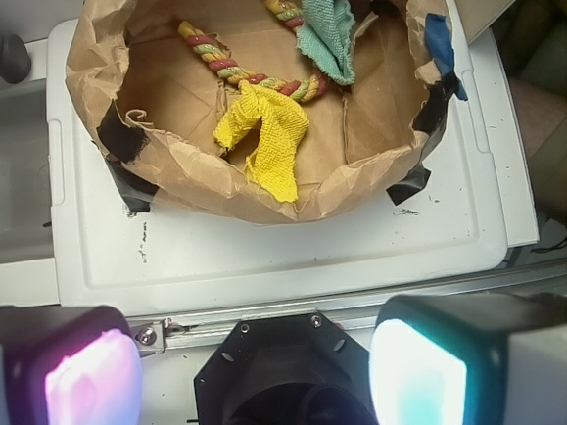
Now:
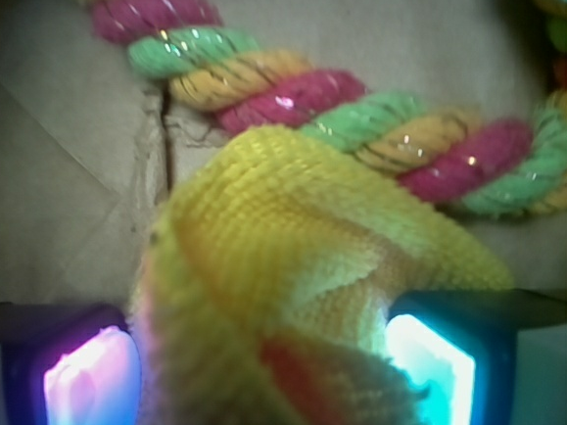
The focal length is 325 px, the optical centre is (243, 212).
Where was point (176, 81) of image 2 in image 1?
[230, 77]
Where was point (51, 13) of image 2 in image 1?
[191, 63]
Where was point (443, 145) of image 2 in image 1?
[282, 85]
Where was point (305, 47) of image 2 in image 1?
[256, 71]
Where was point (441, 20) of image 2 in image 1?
[287, 64]
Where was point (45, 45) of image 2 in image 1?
[190, 71]
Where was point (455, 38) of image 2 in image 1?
[291, 68]
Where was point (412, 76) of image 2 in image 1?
[281, 77]
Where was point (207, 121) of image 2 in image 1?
[235, 87]
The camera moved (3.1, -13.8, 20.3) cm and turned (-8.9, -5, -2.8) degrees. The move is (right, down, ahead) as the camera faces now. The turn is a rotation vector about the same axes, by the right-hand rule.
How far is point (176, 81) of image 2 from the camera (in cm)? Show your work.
Match in image 1: (230, 77)
Lens distortion: small
Without the rotation = (230, 77) rotated by (8.9, 5, 2.8) degrees = (267, 13)
Disparity in x = 267 - 176 = 91 px
Pixels from centre = 267 - 243 = 24 px
Depth = (focal length * move right - pixels from centre * move ahead) / disparity = (325 * 3.1 - 24 * 20.3) / 91 = (1007.5 - 487.2) / 91 = 520.3 / 91 = 5.7 cm
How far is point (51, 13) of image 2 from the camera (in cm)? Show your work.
Match in image 1: (191, 63)
Lens distortion: too large to triangulate
Depth: about 7.4 cm
